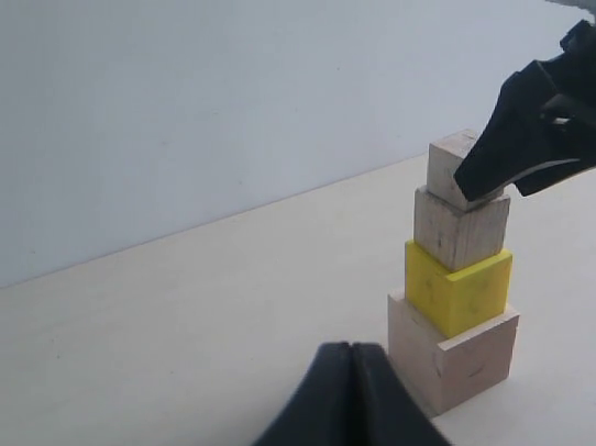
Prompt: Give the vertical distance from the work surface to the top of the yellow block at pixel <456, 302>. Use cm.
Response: 13.0

